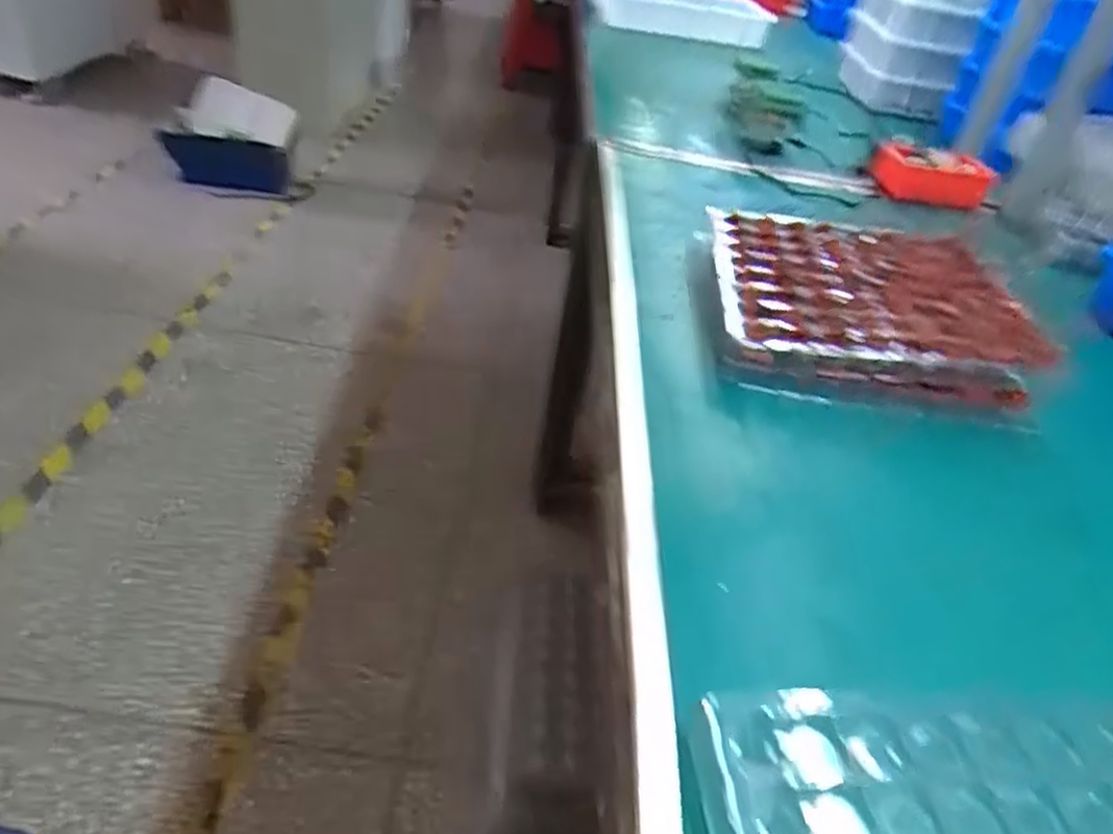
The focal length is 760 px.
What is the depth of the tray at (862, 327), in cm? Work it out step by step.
Endpoints: (705, 304), (1060, 353)
Real size ≈ 34.8 cm
Size in pixels = √((1060 − 705)² + (353 − 304)²) = 358 px
Distance = focal length × real size ÷ size in pixels = 760 × 34.8 ÷ 358 = 73.9 cm
